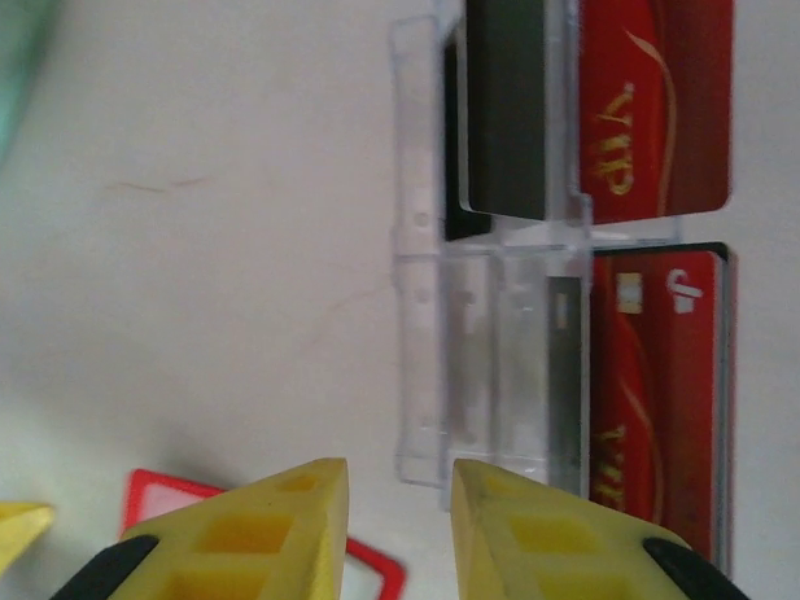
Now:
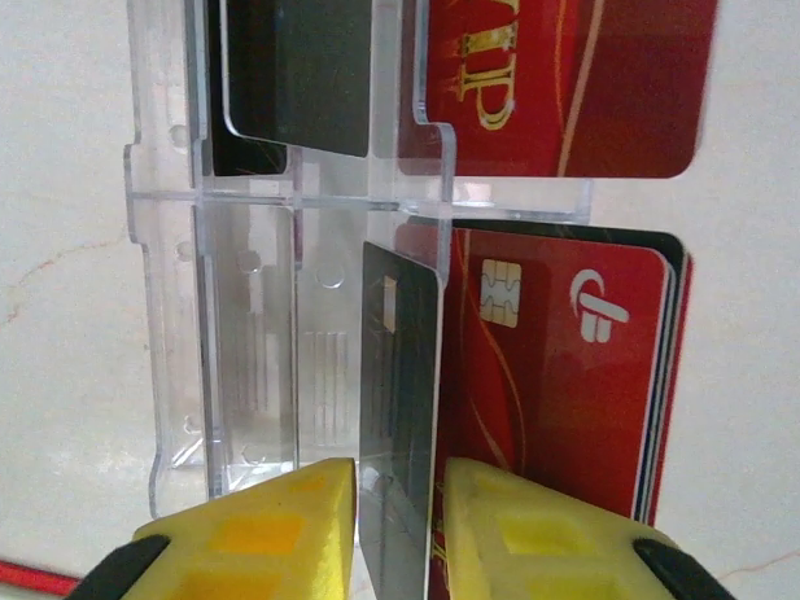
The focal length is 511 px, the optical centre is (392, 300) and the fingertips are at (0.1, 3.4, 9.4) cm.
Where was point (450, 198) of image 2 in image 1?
[590, 238]
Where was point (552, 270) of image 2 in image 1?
[657, 273]
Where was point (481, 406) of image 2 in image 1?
[624, 373]
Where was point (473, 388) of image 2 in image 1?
[617, 358]
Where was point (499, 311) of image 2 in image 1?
[629, 305]
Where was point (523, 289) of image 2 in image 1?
[643, 288]
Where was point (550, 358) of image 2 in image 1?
[661, 329]
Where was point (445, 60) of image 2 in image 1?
[589, 157]
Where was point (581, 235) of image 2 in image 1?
[672, 249]
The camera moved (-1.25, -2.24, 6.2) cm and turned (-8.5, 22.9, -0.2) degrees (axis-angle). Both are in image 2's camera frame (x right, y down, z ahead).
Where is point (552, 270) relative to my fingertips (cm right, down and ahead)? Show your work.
Same point in image 1: (657, 273)
Lens distortion: small
Corrected for the turn = (657, 273) rotated by (8.5, -22.9, 0.2) degrees = (435, 203)
Shift in x = 435 − 552 = -117 px
Pixels from centre = 435 − 392 = 43 px
Depth = (focal length × move right − pixels from centre × move ahead) / shift = (511 × (-1.25) − 43 × 6.2) / (-117) = (-638.75 − 266.6) / (-117) = -905.35 / (-117) = 7.7 cm
Right of the camera = (x − centre x) × depth / focal length = (552 − 392) × 7.7 / 511 = 2.4 cm
Down from the camera = (y − centre y) × depth / focal length = (270 − 300) × 7.7 / 511 = -0.5 cm
From the fingertips = (right, down, depth) − fingertips = (2.4, -0.5, 7.7) − (0.1, 3.4, 9.4) = (2.3, -3.9, -1.7) cm
If I closed now, would that point be between the fingertips? no
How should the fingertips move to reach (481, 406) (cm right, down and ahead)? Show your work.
Same point in image 1: (624, 373)
Lens distortion: small
Corrected for the turn = (624, 373) rotated by (8.5, -22.9, 0.2) degrees = (404, 293)
Shift in y = 293 − 406 = -113 px
Pixels from centre = 293 − 300 = -7 px
Depth = (focal length × move down − pixels from centre × move ahead) / shift = (511 × (-2.24) − (-7) × 6.2) / (-113) = (-1144.64 − (-43.4)) / (-113) = -1101.24 / (-113) = 9.7 cm
Right of the camera = (x − centre x) × depth / focal length = (481 − 392) × 9.7 / 511 = 1.7 cm
Down from the camera = (y − centre y) × depth / focal length = (406 − 300) × 9.7 / 511 = 2.0 cm
From the fingertips = (right, down, depth) − fingertips = (1.7, 2.0, 9.7) − (0.1, 3.4, 9.4) = (1.6, -1.4, 0.3) cm
If I closed now, would that point be between the fingertips? maybe
